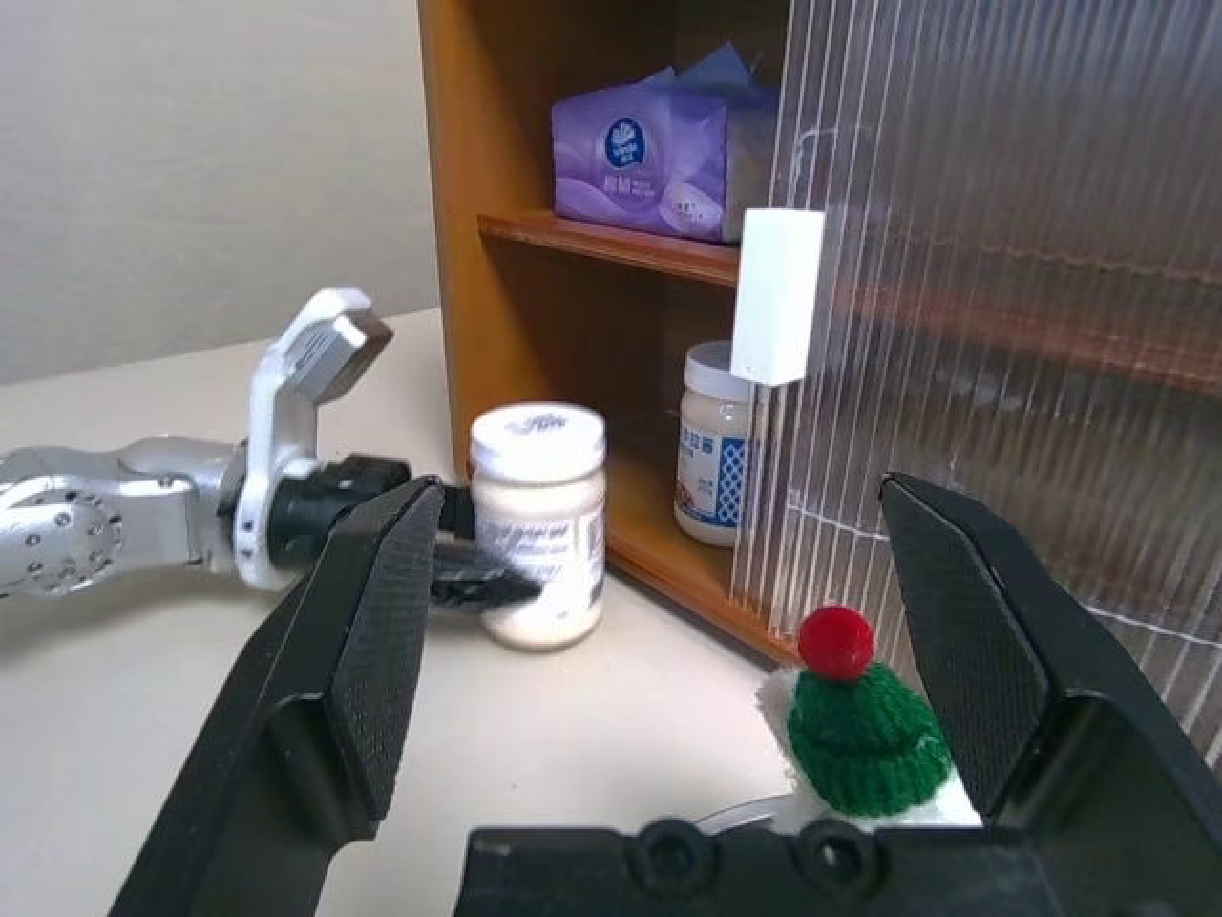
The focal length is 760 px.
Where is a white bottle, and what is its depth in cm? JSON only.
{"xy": [537, 453], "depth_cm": 29.0}
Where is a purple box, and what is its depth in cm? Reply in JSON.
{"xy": [669, 161], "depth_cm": 31.7}
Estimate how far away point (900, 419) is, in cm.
24.0
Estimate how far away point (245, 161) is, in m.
0.85
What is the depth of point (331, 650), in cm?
7.1
